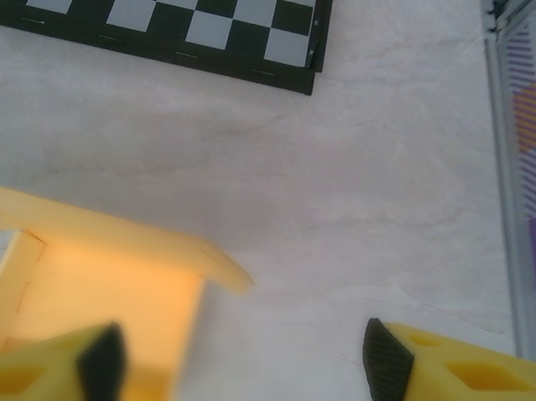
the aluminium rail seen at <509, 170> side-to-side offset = Right by 29.6 centimetres
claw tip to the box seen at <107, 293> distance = 25.5 centimetres
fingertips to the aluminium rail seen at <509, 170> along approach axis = 30.6 centimetres
